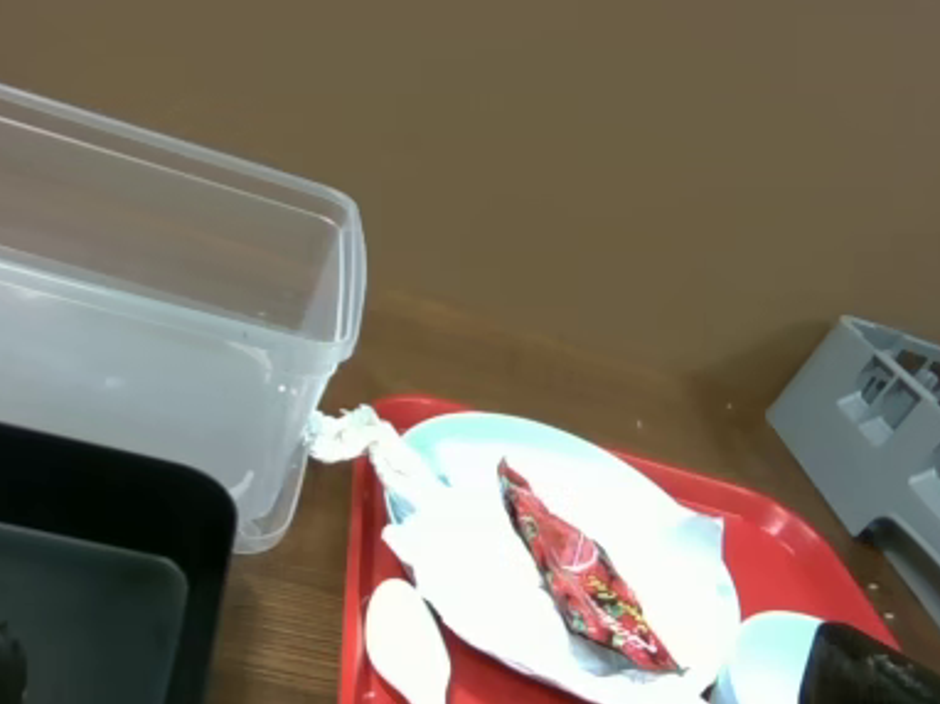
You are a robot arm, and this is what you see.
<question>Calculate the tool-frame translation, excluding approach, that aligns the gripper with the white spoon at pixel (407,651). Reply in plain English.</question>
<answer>Shift 5 mm left and 157 mm down.</answer>
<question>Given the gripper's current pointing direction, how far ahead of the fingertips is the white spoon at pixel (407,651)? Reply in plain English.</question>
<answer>161 mm from the fingertips.</answer>
